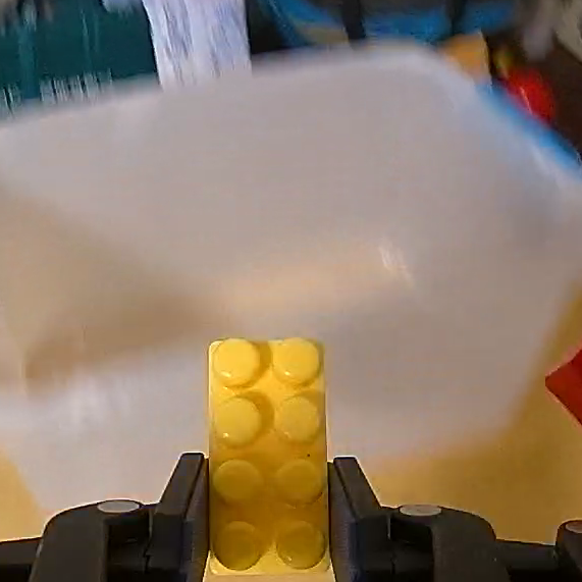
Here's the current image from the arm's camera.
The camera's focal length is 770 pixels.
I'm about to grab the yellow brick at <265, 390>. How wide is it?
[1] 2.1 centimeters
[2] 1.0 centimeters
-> [1] 2.1 centimeters
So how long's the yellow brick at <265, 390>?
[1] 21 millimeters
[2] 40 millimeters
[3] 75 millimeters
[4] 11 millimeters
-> [2] 40 millimeters
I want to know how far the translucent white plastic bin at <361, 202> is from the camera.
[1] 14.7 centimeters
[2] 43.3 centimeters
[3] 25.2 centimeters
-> [2] 43.3 centimeters
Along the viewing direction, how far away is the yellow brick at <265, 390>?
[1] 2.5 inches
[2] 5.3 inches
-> [2] 5.3 inches
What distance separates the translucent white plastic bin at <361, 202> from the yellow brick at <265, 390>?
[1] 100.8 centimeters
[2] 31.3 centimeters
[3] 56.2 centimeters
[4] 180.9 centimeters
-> [2] 31.3 centimeters
